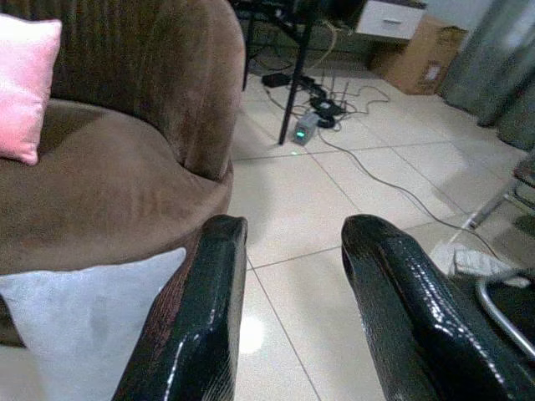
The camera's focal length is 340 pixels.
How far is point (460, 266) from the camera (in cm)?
120.5
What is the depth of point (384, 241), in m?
0.075
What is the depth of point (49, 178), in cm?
62.6
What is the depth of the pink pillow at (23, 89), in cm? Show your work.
True span ≈ 26.0 cm
Endpoints: (17, 159), (30, 22)
Span in the image = √((30 − 17)² + (159 − 22)²) = 138 px
Distance = focal length × true span / span in the image = 340 × 26.0 / 138 = 64.1 cm
